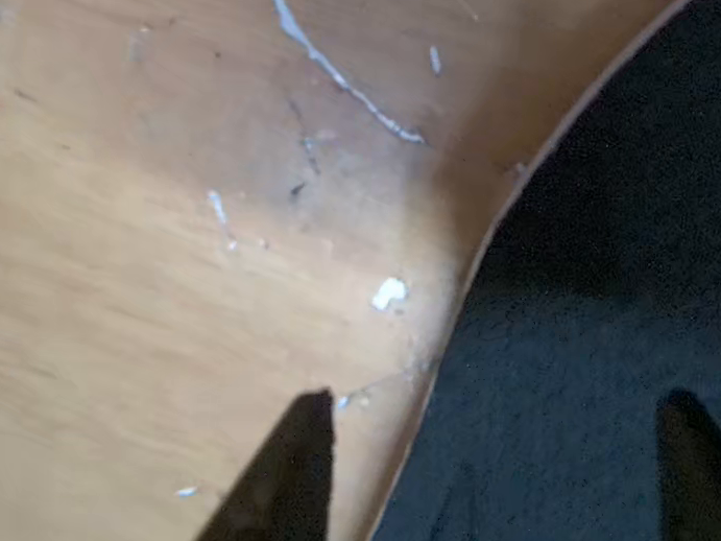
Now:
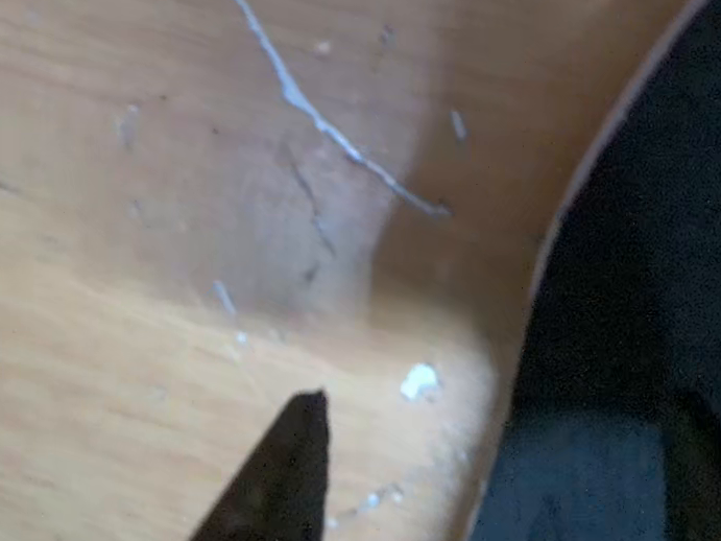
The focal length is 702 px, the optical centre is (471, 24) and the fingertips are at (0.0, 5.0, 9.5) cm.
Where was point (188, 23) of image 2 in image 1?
out of view
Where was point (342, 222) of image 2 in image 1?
[327, 144]
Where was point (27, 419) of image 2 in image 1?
[33, 312]
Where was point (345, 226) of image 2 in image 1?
[330, 147]
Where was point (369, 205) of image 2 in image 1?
[352, 129]
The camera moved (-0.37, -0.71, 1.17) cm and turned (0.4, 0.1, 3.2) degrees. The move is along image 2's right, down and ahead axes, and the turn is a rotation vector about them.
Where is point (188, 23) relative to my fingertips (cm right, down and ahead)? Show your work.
Same point in image 1: out of view, so can't triangulate
Estimated depth ≈ 10.0 cm
Right of the camera = (x - centre x) · depth / focal length = (188 - 471) · 10.0 / 702 = -4.0 cm
Down from the camera = (y - centre y) · depth / focal length = (23 - 24) · 10.0 / 702 = 0.0 cm
From the fingertips = (right, down, depth) - fingertips = (-4.0, 0.0, 10.0) - (0.0, 5.0, 9.5) = (-4.0, -5.0, 0.5) cm
Would the fingertips close on that exact spot? no
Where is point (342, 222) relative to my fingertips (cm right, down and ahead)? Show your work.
Same point in image 1: (327, 144)
Lens distortion: small
With the camera's turn undone = (327, 144) rotated by (-0.4, -0.1, -3.2) degrees = (333, 157)
Disparity in y = 157 - 222 = -65 px
Pixels from centre = 157 - 24 = 133 px
Depth = (focal length · move down - pixels from centre · move ahead) / disparity = (702 · (-0.71) - 133 · 1.17) / (-65) = (-498.42 - 155.61) / (-65) = -654.03 / (-65) = 10.1 cm
Right of the camera ≈ -1.9 cm
Down from the camera ≈ 2.7 cm
From the fingertips = (right, down, depth) - fingertips = (-1.9, 2.7, 10.1) - (0.0, 5.0, 9.5) = (-1.9, -2.3, 0.6) cm
Would the fingertips close on that exact spot? no
